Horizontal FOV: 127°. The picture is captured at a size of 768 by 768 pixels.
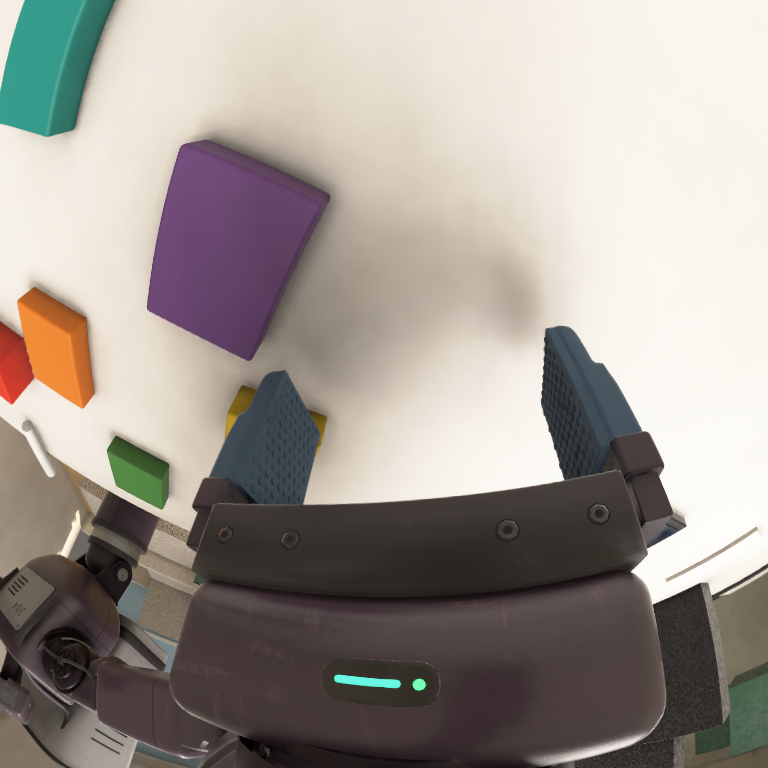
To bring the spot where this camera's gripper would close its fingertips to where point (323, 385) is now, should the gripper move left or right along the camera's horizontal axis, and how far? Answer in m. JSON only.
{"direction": "left", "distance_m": 0.043}

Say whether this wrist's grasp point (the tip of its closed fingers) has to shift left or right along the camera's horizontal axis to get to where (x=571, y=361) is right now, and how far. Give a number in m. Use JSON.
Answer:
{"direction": "right", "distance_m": 0.043}

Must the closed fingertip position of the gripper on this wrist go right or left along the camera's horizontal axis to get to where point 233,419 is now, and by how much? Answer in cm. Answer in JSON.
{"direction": "left", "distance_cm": 8.7}

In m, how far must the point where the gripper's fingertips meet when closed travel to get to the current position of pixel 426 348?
0.027

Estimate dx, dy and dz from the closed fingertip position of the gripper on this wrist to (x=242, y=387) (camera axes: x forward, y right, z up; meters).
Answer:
(0.041, -0.087, 0.000)

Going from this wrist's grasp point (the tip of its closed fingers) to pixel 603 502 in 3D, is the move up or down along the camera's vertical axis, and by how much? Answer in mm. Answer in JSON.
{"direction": "down", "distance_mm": 21}

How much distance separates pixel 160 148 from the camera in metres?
0.093

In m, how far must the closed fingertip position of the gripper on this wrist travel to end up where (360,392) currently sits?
0.048

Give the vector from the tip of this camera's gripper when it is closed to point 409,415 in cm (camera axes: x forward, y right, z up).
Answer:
(4.9, 0.0, -1.5)

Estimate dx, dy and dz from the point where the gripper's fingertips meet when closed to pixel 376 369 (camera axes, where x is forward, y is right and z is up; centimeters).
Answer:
(3.0, -1.7, 0.8)

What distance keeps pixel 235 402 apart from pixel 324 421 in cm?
4.8

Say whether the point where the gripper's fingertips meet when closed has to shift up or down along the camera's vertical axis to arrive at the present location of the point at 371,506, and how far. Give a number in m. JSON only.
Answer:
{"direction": "down", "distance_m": 0.024}

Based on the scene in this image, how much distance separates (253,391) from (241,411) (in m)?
0.015

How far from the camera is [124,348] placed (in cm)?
16.3

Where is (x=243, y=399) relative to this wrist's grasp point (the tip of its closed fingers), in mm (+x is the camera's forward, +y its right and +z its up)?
(36, -84, -7)

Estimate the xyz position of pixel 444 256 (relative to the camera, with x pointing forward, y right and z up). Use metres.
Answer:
(0.122, 0.022, 0.047)

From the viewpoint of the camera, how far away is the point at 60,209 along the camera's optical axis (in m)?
0.104

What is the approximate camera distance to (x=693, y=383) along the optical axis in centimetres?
14.8

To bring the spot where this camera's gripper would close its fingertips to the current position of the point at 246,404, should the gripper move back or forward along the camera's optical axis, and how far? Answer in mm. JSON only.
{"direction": "forward", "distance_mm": 35}
